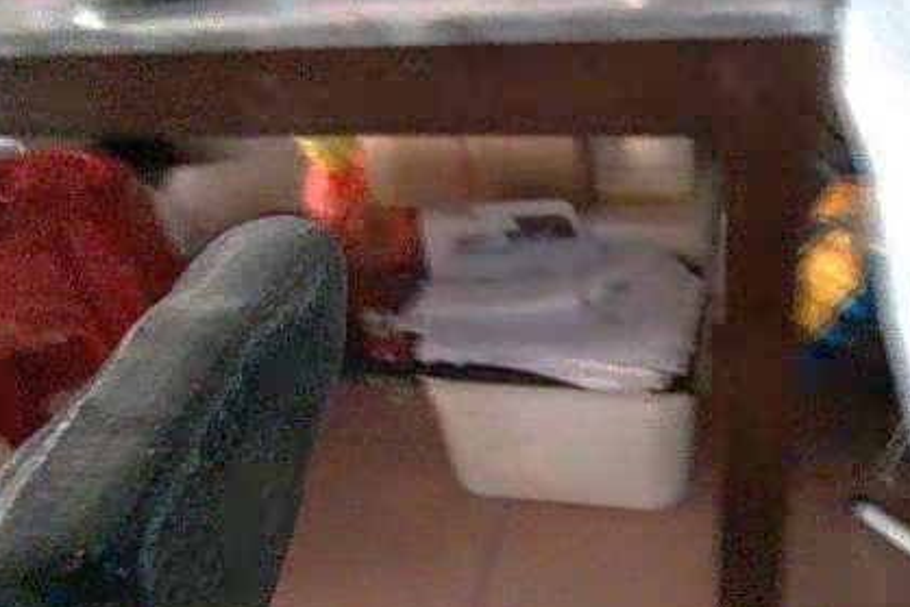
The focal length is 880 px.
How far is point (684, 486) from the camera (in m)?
1.071
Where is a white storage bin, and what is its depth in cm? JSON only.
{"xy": [560, 397], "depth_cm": 97.3}
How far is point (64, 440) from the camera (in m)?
0.063
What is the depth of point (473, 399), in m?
1.008
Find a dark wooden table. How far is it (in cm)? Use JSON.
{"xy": [399, 25], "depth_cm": 53.6}
